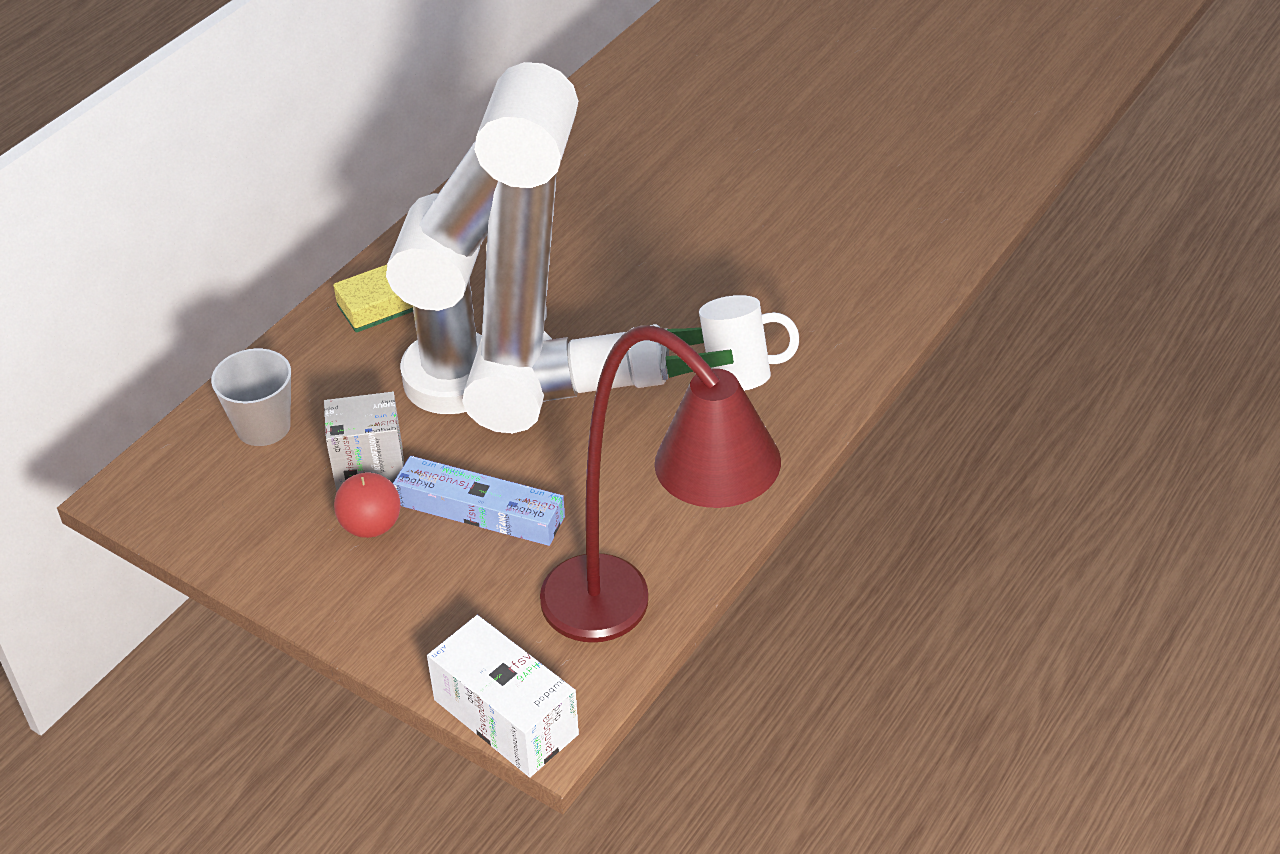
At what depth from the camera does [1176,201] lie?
10.553 ft

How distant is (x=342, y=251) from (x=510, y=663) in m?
1.079

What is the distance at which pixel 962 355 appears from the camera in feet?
9.653

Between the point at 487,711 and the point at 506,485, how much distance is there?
1.010ft

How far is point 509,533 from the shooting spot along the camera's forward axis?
188.2 centimetres

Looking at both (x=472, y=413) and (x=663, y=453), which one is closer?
(x=663, y=453)

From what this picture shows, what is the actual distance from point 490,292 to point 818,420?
0.402 metres

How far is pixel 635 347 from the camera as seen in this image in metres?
1.911

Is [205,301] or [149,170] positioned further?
[205,301]

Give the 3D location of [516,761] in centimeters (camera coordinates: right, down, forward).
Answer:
(-11.6, 31.4, 167.3)

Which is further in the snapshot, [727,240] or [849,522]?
[849,522]

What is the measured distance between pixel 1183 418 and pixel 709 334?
1218mm

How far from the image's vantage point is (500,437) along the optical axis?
198.6 centimetres

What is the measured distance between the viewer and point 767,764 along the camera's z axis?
7.840ft

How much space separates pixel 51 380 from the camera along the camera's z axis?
85.93 inches

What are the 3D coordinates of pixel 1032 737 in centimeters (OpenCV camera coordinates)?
(53.2, 42.1, 241.3)

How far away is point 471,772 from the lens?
7.835ft
